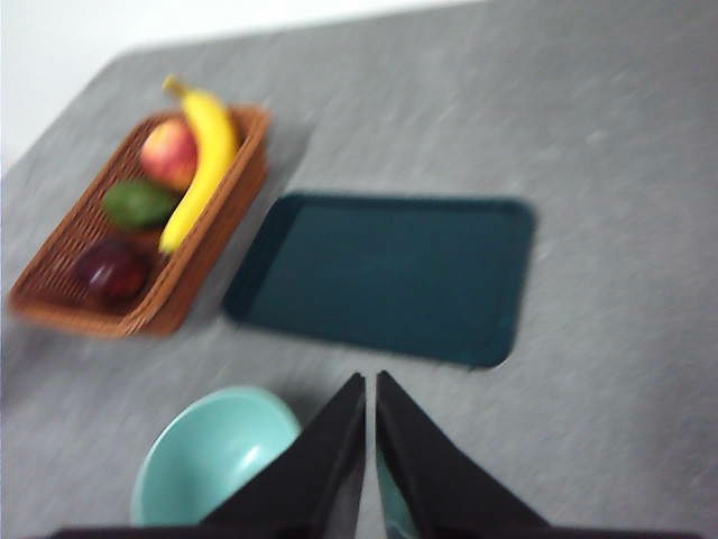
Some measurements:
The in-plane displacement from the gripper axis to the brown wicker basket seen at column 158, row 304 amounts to 17.8 centimeters to the left and 11.3 centimeters down.
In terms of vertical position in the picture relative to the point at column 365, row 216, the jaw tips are further down.
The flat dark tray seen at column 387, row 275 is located 31.9 centimeters from the end effector's fingertips.
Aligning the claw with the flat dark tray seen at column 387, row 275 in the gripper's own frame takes 1.7 centimeters to the right and 9.4 centimeters down.
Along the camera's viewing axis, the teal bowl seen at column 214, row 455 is 38.0 centimeters out.
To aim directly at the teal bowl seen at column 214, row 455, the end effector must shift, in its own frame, down.
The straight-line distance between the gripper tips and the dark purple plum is 43.8 centimeters.
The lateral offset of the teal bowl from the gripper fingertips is 11.5 centimeters to the left.
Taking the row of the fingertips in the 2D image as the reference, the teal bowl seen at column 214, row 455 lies below it.
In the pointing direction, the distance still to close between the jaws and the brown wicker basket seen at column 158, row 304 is 28.6 centimeters.
